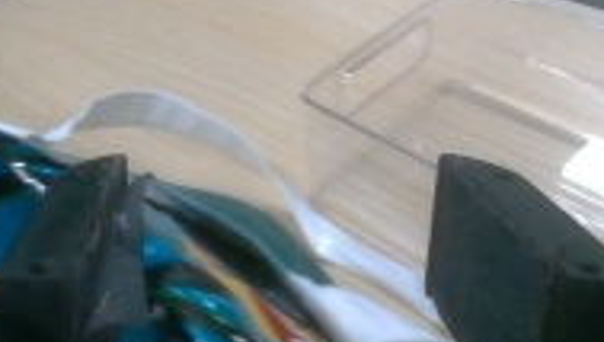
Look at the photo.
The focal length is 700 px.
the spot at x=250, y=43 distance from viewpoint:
54.6 centimetres
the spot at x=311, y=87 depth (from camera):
37.2 centimetres
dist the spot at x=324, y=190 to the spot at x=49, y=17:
32.3 centimetres
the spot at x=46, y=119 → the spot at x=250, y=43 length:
16.9 centimetres
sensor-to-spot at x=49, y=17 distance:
58.8 centimetres
